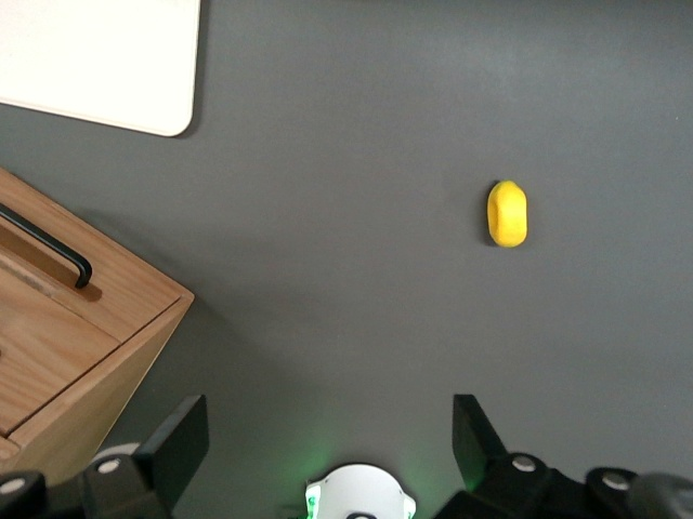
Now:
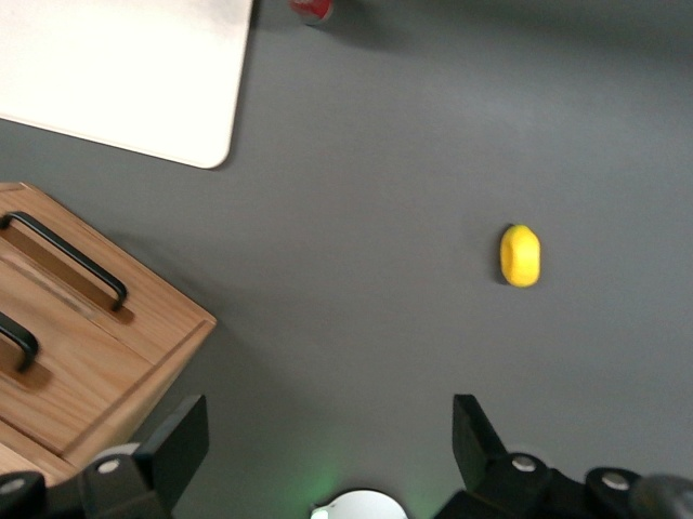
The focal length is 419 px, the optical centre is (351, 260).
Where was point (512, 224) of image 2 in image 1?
[498, 180]
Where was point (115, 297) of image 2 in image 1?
[78, 274]
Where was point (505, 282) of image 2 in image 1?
[492, 243]
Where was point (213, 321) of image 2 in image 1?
[191, 297]
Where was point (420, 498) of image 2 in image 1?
[416, 472]
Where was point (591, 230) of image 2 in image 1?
[584, 183]
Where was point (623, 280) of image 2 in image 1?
[620, 236]
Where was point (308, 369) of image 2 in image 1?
[292, 343]
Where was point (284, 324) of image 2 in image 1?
[264, 298]
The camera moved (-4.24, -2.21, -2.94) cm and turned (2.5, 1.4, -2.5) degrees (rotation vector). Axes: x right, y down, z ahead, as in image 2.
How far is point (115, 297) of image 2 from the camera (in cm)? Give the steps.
Match in image 1: (78, 274)
Lens distortion: small
Without the rotation = (78, 274) rotated by (-2.5, -1.4, 2.5) degrees = (62, 280)
Parallax in x = 62 - 115 = -53 px
Pixels from centre = 62 - 351 = -289 px
Depth = (focal length * move right - pixels from centre * move ahead) / parallax = (419 * (-4.24) - (-289) * (-2.94)) / (-53) = (-1776.56 - 849.66) / (-53) = -2626.22 / (-53) = 49.6 cm
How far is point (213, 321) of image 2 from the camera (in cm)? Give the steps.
Match in image 1: (191, 297)
Lens distortion: small
Without the rotation = (191, 297) rotated by (-2.5, -1.4, 2.5) degrees = (177, 309)
Parallax in x = 177 - 213 = -36 px
Pixels from centre = 177 - 351 = -174 px
Depth = (focal length * move right - pixels from centre * move ahead) / parallax = (419 * (-4.24) - (-174) * (-2.94)) / (-36) = (-1776.56 - 511.56) / (-36) = -2288.12 / (-36) = 63.6 cm
